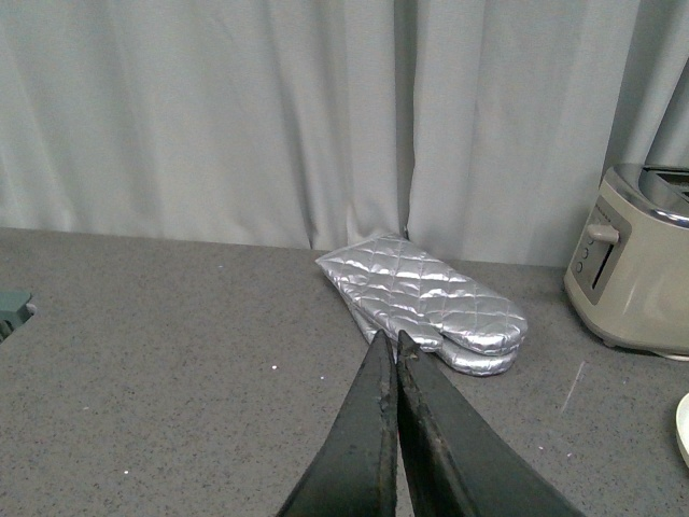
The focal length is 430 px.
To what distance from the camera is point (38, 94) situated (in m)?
0.60

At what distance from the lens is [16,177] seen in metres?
0.68

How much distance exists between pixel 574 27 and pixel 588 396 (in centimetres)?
42.1

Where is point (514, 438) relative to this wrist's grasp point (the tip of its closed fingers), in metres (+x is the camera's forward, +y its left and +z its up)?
(0.312, -0.154, -0.150)

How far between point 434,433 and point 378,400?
0.01 m

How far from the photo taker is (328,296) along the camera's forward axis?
595 millimetres

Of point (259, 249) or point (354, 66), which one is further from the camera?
point (259, 249)

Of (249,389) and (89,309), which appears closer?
(249,389)

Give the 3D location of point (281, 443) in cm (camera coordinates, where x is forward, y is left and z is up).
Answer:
(39.9, 5.8, -16.6)

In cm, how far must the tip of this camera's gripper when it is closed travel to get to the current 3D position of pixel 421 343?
36.4

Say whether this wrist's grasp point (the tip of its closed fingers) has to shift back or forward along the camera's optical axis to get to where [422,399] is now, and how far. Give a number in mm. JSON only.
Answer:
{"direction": "back", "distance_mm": 27}

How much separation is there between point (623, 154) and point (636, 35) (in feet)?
0.47

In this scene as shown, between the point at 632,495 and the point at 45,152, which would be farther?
the point at 45,152

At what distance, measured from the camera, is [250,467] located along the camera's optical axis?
377 mm

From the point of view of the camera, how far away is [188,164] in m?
0.64

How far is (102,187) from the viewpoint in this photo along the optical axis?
26.61 inches

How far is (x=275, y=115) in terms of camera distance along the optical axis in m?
0.59

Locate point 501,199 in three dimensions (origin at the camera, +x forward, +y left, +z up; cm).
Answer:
(62.8, -23.0, 9.6)

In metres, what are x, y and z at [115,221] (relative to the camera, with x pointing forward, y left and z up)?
(0.708, 0.379, 0.073)

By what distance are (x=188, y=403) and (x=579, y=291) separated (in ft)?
1.60

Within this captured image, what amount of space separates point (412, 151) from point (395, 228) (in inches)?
4.70

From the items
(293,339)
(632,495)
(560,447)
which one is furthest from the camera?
(293,339)

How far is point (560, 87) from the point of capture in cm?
53.2

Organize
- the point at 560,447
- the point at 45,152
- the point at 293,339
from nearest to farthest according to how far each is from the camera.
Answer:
the point at 560,447 < the point at 293,339 < the point at 45,152

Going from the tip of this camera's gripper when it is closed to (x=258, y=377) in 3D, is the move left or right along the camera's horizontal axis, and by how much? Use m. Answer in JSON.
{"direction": "left", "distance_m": 0.103}

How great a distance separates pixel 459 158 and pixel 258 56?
0.968 ft

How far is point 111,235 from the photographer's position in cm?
72.1
